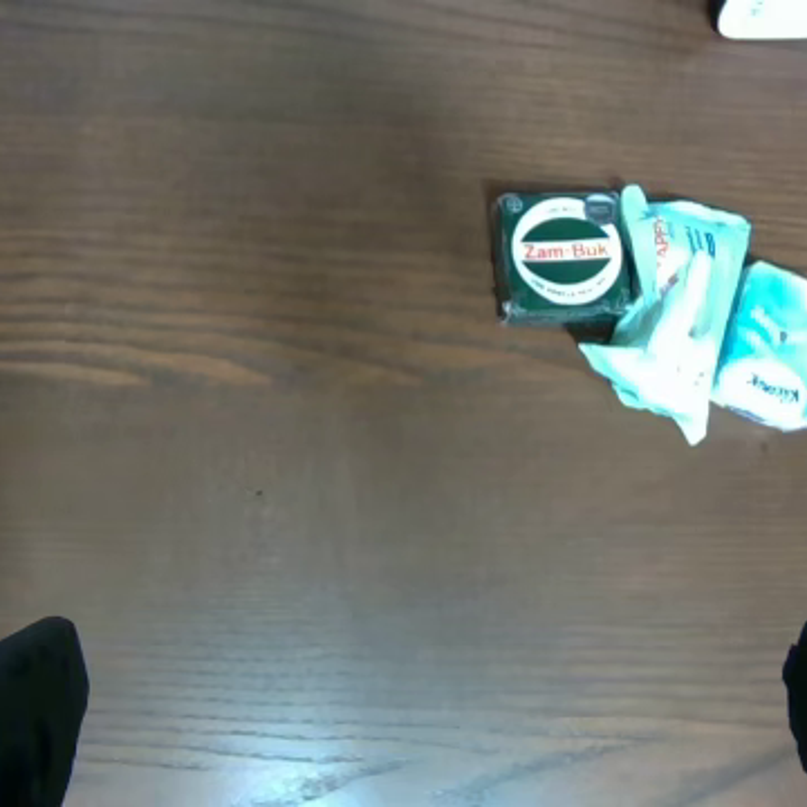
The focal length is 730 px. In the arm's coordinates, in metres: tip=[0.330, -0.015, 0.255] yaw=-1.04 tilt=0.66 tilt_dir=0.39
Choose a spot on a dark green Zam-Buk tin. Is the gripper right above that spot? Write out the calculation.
Dark green Zam-Buk tin: pixel (566, 279)
Where the gripper would land: (364, 578)
Error right in the image ≈ 0.094 m
Error up in the image ≈ 0.147 m
Image right, in the arm's axes = (cos(yaw), sin(yaw)) = (cos(-1.04), sin(-1.04)) = (0.506, -0.862)
Image up, in the arm's axes = (-sin(yaw), cos(yaw)) = (0.862, 0.506)
Move = error right × image right + error up × image up = 0.094 × (0.506, -0.862) + 0.147 × (0.862, 0.506) = (0.174, -0.007) m
Target = tip + move = (0.330, -0.015) + (0.174, -0.007) = (0.504, -0.022) m
Length of the move = √(0.174² + (-0.007)²) = 0.174 m
Lined up (within 0.02 m)? 0.174 ≥ 0.02, so no
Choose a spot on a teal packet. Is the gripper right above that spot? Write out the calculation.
Teal packet: pixel (785, 321)
Where the gripper would land: (364, 578)
Error right in the image ≈ 0.205 m
Error up in the image ≈ 0.128 m
Image right, in the arm's axes = (cos(yaw), sin(yaw)) = (cos(-1.04), sin(-1.04)) = (0.506, -0.862)
Image up, in the arm's axes = (-sin(yaw), cos(yaw)) = (0.862, 0.506)
Move = error right × image right + error up × image up = 0.205 × (0.506, -0.862) + 0.128 × (0.862, 0.506) = (0.214, -0.112) m
Target = tip + move = (0.330, -0.015) + (0.214, -0.112) = (0.544, -0.127) m
Length of the move = √(0.214² + (-0.112)²) = 0.242 m
Lined up (within 0.02 m)? 0.242 ≥ 0.02, so no
